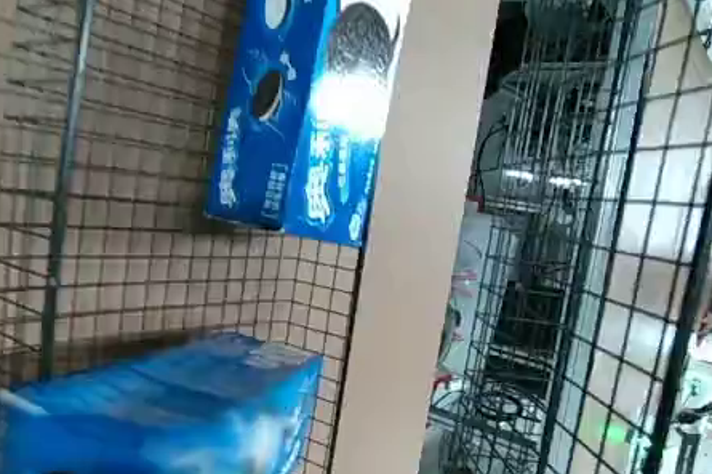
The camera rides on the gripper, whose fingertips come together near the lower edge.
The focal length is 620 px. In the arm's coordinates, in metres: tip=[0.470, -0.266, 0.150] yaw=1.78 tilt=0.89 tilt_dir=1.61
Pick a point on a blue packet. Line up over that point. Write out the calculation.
Blue packet: pixel (152, 445)
Where the gripper would land: (163, 422)
Offset right in the picture ≈ -0.008 m
Offset up in the picture ≈ -0.001 m
Picture right, in the arm's axes = (cos(yaw), sin(yaw)) = (cos(1.78), sin(1.78)) = (-0.208, 0.978)
Picture up, in the arm's axes = (-sin(yaw), cos(yaw)) = (-0.978, -0.208)
Move = offset right · picture right + offset up · picture up = -0.008 · (-0.208, 0.978) + (-0.001) · (-0.978, -0.208) = (0.003, -0.008) m
New position = tip + move = (0.470, -0.266) + (0.003, -0.008) = (0.473, -0.274) m
Length of the move = √(0.003² + (-0.008)²) = 0.009 m
Lined up before moving (within 0.02 m)? 0.009 < 0.02, so yes
